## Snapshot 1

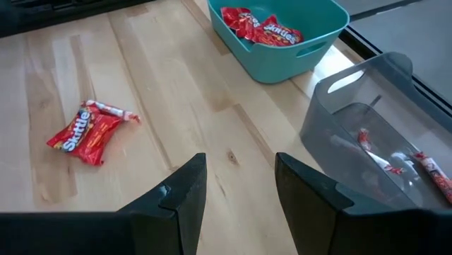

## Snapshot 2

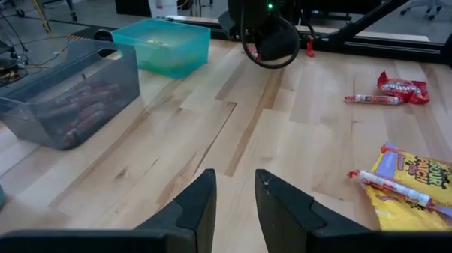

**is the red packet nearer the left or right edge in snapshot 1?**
left

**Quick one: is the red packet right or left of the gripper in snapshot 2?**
right

